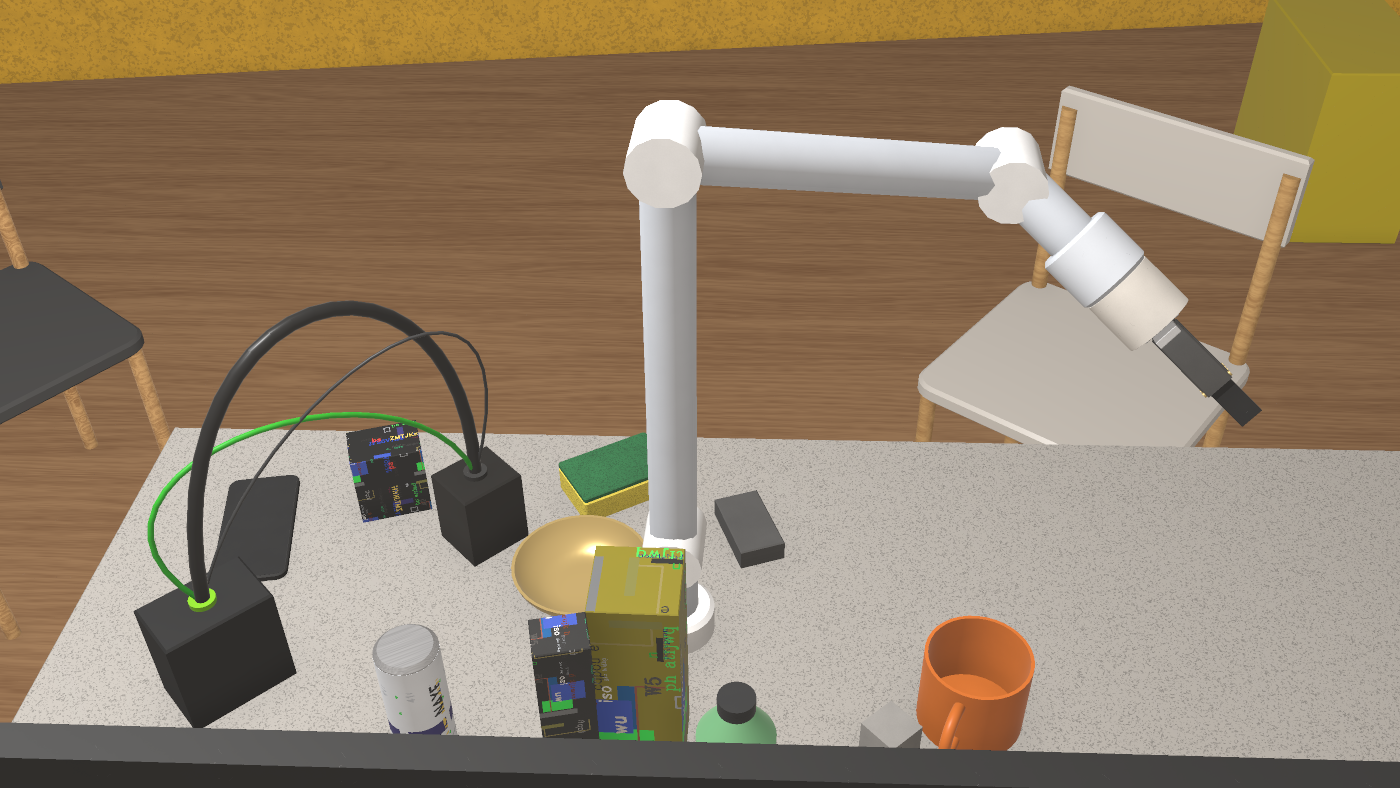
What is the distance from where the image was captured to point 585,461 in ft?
4.530

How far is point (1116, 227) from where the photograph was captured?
1028 millimetres

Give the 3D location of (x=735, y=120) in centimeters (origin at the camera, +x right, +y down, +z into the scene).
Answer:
(10.8, -83.2, 402.0)

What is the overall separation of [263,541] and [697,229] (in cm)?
231.1

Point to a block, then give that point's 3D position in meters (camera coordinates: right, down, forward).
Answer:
(749, 529), at (0.049, 0.135, 1.316)

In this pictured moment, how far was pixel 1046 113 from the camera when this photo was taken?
403.5 centimetres

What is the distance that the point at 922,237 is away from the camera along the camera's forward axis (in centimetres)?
348.0

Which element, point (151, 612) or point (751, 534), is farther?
point (751, 534)

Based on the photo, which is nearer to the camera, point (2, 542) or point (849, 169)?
point (849, 169)

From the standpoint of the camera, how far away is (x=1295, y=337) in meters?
3.112

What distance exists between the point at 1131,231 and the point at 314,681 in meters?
2.820

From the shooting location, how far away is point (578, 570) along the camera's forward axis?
1300 millimetres

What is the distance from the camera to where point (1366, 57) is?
321.7cm

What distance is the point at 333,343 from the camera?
3.134 m

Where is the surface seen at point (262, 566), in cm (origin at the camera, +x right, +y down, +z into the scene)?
(-43.2, 17.0, 130.4)

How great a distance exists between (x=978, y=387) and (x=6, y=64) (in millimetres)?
3525

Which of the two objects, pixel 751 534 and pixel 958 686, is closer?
pixel 958 686

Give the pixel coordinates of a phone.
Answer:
[261, 525]

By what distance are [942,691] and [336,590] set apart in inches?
23.26
